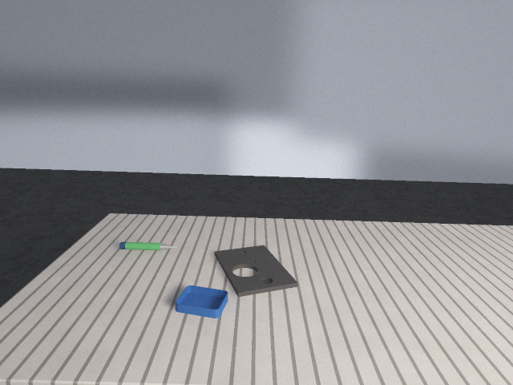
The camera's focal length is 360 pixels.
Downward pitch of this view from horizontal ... 16 deg
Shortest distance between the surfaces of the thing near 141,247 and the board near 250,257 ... 3.4 inches
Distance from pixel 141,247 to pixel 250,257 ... 9.5 inches
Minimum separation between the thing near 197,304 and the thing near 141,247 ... 7.0 inches
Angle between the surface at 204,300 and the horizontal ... 0 deg
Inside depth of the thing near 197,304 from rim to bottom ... 0.5 inches
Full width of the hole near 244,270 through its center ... 2.0 inches
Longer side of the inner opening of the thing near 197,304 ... 2.9 inches
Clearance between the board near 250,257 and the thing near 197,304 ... 0.8 inches
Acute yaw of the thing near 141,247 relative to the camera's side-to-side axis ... 0 deg
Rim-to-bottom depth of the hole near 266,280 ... 0.2 inches
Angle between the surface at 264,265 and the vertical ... 90 deg
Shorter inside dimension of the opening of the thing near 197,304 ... 2.2 inches
